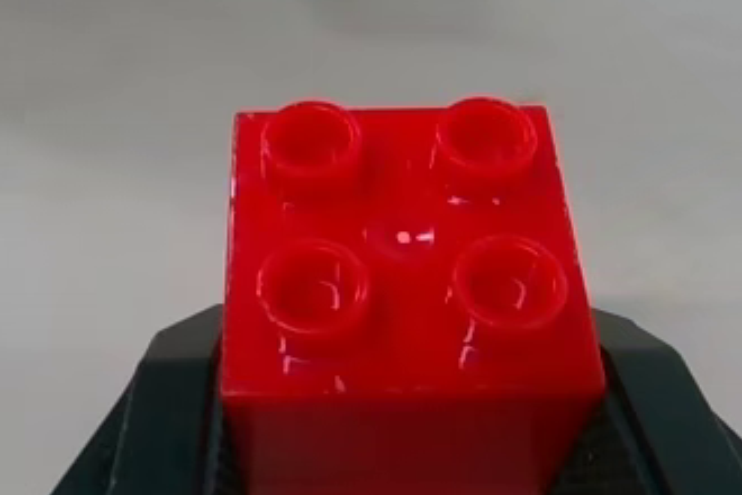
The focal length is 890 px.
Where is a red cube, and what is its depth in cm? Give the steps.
Pixel: (410, 376)
Edge pixels: (222, 320), (589, 315)
Apparent span = sqrt((589 - 222)^2 + (320 - 315)^2) = 367 px
Actual span: about 3.1 cm
Distance from the camera = focal length * actual span / apparent span = 890 * 3.1 / 367 = 7.5 cm
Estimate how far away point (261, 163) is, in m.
0.085
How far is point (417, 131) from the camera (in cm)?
8.7
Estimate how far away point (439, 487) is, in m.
0.086
